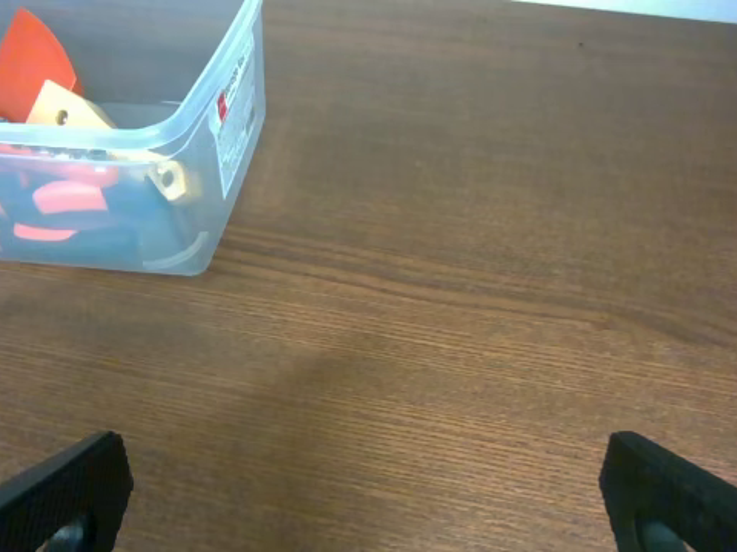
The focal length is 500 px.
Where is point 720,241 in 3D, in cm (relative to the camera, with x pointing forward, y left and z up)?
(31.0, -21.8, 2.1)

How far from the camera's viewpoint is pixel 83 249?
251 mm

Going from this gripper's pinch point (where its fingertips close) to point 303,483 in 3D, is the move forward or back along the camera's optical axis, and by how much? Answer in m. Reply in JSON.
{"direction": "forward", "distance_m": 0.111}

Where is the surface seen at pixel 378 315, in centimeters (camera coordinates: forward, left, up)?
(26.2, -0.5, -2.0)

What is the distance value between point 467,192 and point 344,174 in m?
0.082

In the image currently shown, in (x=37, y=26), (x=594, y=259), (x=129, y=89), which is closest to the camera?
(x=594, y=259)

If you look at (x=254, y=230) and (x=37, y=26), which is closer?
(x=254, y=230)

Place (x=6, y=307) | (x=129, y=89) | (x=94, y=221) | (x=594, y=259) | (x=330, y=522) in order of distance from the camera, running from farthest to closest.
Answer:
(x=129, y=89) → (x=594, y=259) → (x=6, y=307) → (x=94, y=221) → (x=330, y=522)

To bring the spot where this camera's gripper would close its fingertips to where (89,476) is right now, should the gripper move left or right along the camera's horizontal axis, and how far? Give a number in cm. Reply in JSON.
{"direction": "left", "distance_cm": 4.5}

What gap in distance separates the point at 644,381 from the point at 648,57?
1.170ft

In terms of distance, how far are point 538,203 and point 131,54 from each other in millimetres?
295

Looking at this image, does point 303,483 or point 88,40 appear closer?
point 303,483

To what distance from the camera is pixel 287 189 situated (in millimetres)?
321

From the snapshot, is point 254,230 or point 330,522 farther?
point 254,230

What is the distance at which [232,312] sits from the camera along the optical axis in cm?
25.8

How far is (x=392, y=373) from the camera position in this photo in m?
0.241

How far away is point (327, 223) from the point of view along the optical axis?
303 mm

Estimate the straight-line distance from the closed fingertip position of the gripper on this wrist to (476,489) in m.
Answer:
0.134

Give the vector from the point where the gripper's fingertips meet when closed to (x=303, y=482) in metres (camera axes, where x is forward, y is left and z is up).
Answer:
(0.111, 0.025, -0.051)

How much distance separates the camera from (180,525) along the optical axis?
193 mm

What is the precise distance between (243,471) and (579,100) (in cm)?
37.7

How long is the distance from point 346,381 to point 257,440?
0.048 m

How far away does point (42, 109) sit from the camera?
1.012 ft

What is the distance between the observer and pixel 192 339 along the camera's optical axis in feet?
0.810

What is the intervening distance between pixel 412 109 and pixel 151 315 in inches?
9.76

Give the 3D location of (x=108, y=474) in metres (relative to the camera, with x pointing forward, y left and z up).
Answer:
(0.088, 0.047, -0.036)

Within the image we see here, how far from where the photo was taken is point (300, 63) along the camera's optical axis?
1.396 feet
